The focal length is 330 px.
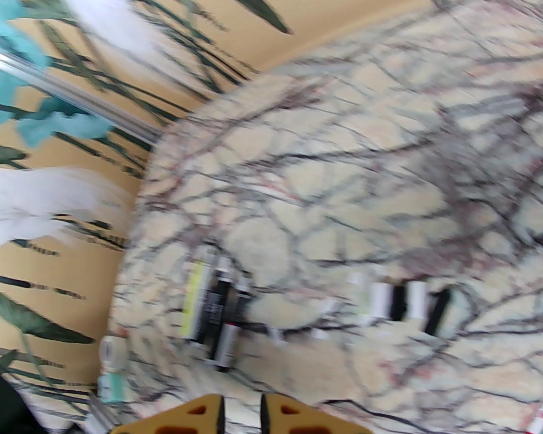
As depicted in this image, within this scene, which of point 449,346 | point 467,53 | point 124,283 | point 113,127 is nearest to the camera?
point 449,346

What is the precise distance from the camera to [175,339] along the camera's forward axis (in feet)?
1.522

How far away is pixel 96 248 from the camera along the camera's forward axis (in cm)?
71.9

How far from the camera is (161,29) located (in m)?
0.499

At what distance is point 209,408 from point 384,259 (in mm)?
254

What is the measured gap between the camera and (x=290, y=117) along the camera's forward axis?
46.3cm

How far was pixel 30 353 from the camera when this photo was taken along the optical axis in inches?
21.39

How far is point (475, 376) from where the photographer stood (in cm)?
19.4

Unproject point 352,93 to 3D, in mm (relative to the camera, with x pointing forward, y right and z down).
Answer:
(394, 108, -161)

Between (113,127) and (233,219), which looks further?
(113,127)

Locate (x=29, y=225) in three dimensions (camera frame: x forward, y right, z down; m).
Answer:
(0.594, -0.560, 0.017)

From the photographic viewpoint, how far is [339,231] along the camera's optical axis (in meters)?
0.341

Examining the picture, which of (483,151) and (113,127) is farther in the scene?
(113,127)

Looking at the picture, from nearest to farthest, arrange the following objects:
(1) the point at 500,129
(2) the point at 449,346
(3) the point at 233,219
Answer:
(2) the point at 449,346 → (1) the point at 500,129 → (3) the point at 233,219

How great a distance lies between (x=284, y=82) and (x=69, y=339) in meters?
0.741

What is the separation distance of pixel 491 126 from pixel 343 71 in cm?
23.4

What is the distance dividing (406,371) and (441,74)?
31.6 cm

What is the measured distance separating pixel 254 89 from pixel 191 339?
43.5 centimetres

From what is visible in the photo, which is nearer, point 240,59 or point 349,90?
point 349,90

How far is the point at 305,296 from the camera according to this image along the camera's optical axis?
341mm

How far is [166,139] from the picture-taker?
0.757m

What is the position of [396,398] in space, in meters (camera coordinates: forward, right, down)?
(0.233, 0.113, 0.157)

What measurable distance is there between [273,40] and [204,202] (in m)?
0.315
